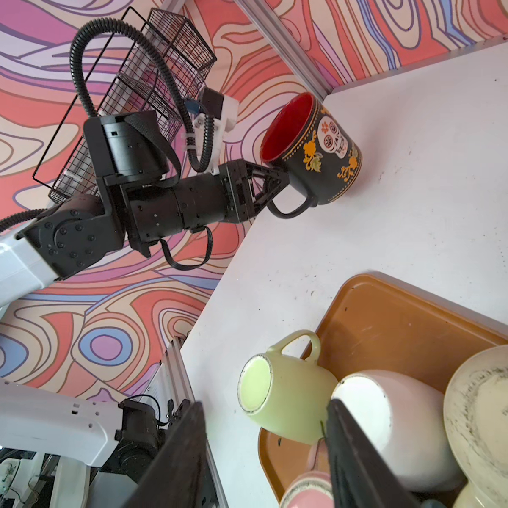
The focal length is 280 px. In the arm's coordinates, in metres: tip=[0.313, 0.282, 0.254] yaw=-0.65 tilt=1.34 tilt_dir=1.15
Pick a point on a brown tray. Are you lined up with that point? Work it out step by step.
Brown tray: pixel (383, 329)
Where the gripper would land if lowered vertically: (459, 488)
Error right in the picture ≈ -0.036 m
Error up in the picture ≈ 0.148 m
Picture right, in the arm's axes = (cos(yaw), sin(yaw)) = (cos(-0.65), sin(-0.65)) = (0.796, -0.605)
Picture up, in the arm's axes = (-sin(yaw), cos(yaw)) = (0.605, 0.796)
Move = error right * picture right + error up * picture up = -0.036 * (0.796, -0.605) + 0.148 * (0.605, 0.796) = (0.061, 0.140) m
Goal = tip + move = (0.313, 0.282) + (0.061, 0.140) = (0.374, 0.422) m
Distance to move = sqrt(0.061^2 + 0.140^2) = 0.153 m
Lined up (within 0.02 m)? 0.153 >= 0.02, so no
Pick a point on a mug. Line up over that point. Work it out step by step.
Mug: pixel (284, 385)
Where the gripper would land if lowered vertically: (459, 488)
Error right in the picture ≈ -0.126 m
Error up in the picture ≈ 0.088 m
Picture right, in the arm's axes = (cos(yaw), sin(yaw)) = (cos(-0.65), sin(-0.65)) = (0.796, -0.605)
Picture up, in the arm's axes = (-sin(yaw), cos(yaw)) = (0.605, 0.796)
Move = error right * picture right + error up * picture up = -0.126 * (0.796, -0.605) + 0.088 * (0.605, 0.796) = (-0.047, 0.146) m
Goal = tip + move = (0.313, 0.282) + (-0.047, 0.146) = (0.266, 0.428) m
Distance to move = sqrt((-0.047)^2 + 0.146^2) = 0.153 m
Already lined up (within 0.02 m)? 0.153 >= 0.02, so no
